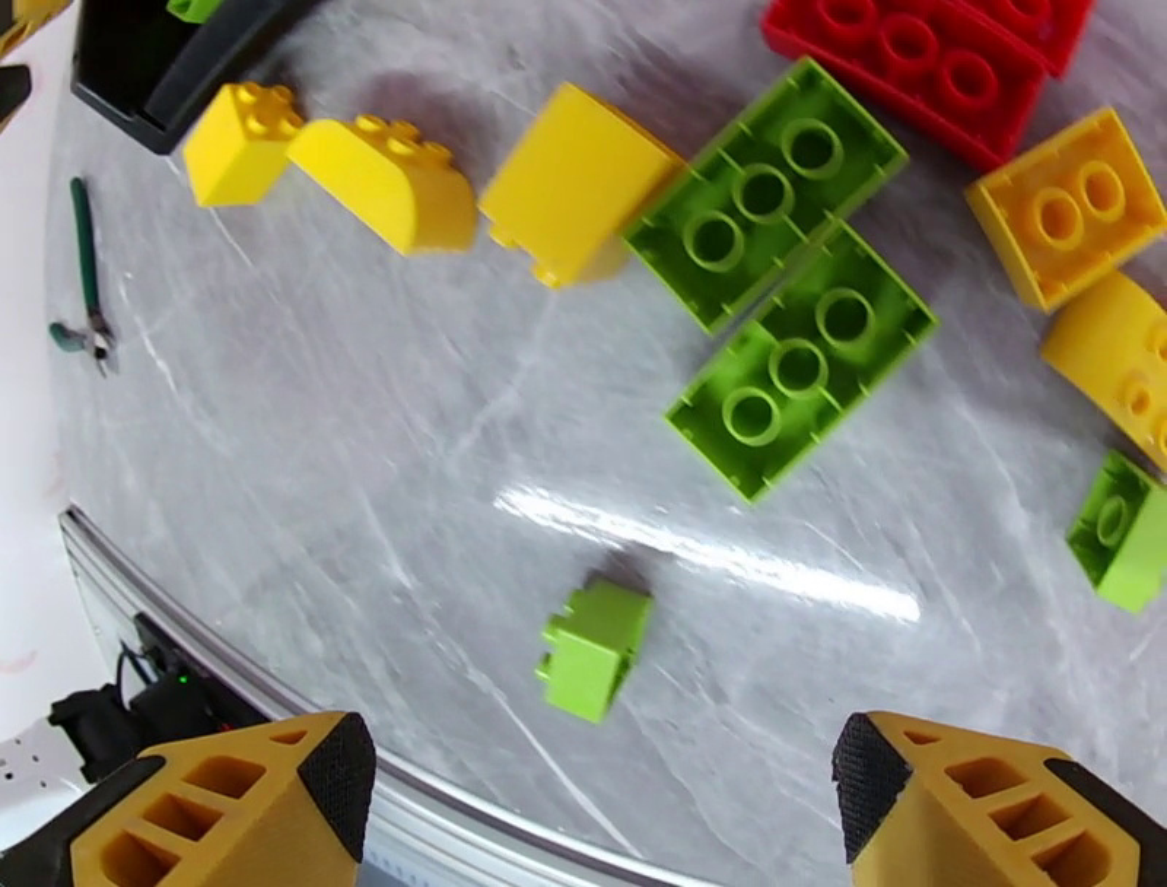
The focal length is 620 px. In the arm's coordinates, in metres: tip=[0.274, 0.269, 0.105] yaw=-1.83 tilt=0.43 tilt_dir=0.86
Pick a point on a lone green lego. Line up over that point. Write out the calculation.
Lone green lego: at (594, 668)
Spot straight below the gripper: (733, 528)
Offset right in the image ≈ -0.031 m
Offset up in the image ≈ -0.036 m
Image right, in the arm's axes = (cos(yaw), sin(yaw)) = (cos(-1.83), sin(-1.83)) = (-0.256, -0.967)
Image up, in the arm's axes = (-sin(yaw), cos(yaw)) = (0.967, -0.256)
Move = offset right × image right + offset up × image up = -0.031 × (-0.256, -0.967) + (-0.036) × (0.967, -0.256) = (-0.027, 0.039) m
New position = tip + move = (0.274, 0.269) + (-0.027, 0.039) = (0.247, 0.308) m
Length of the move = √((-0.027)² + 0.039²) = 0.047 m
Lined up already (within 0.02 m)? 0.047 ≥ 0.02, so no
